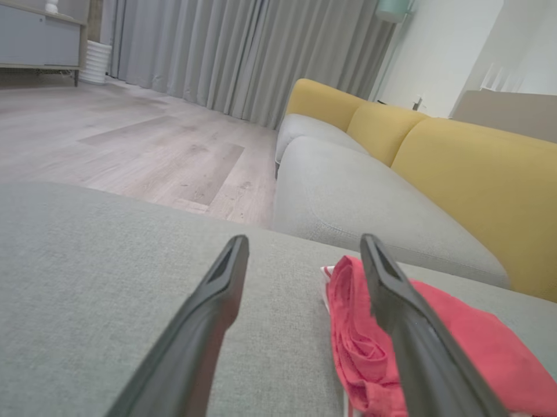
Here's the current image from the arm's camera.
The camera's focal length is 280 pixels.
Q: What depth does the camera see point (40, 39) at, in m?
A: approximately 1.94m
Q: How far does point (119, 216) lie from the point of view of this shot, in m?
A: approximately 0.33m
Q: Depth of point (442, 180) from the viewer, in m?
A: approximately 1.10m
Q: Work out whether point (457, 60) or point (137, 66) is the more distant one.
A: point (137, 66)
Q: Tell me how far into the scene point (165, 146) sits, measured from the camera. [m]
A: approximately 1.77m
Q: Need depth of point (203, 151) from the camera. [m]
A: approximately 1.89m
